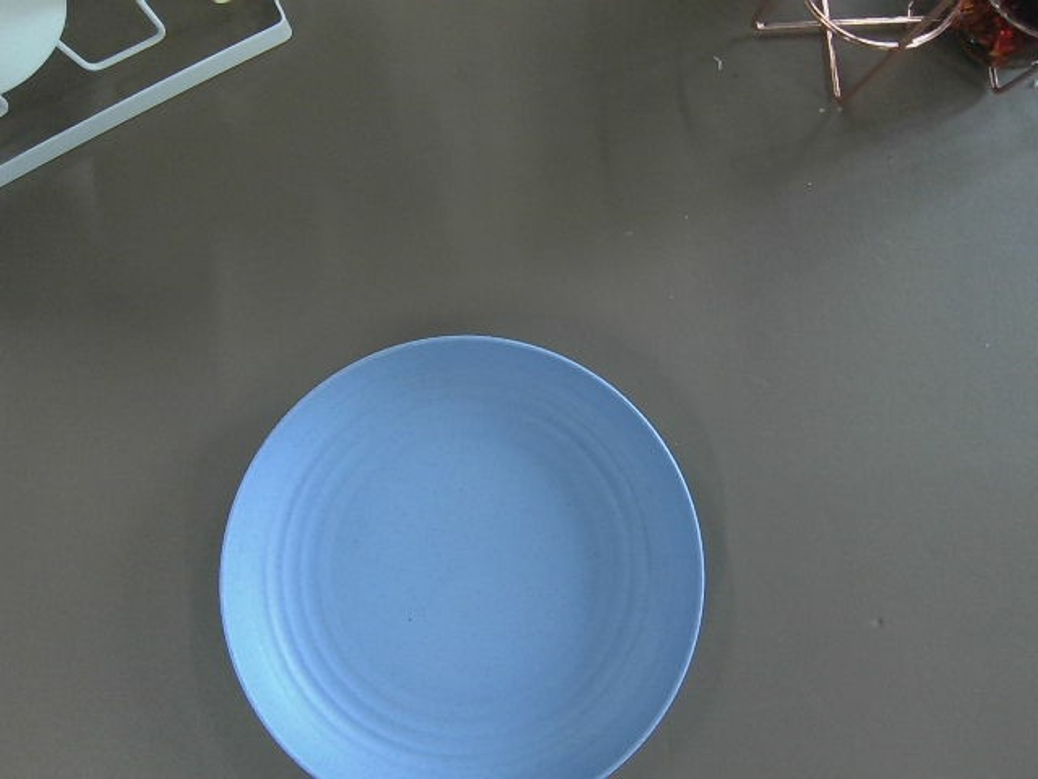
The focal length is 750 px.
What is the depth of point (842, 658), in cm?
38.0
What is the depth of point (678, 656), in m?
0.358
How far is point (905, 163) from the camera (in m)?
0.402
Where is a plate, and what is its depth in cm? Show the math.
Location: (464, 559)
Edges: (221, 557), (704, 557)
Span in the image = 704 - 221 = 483 px
Physical span ~ 22.7 cm
Distance = focal length * physical span / span in the image = 750 * 22.7 / 483 = 35.2 cm
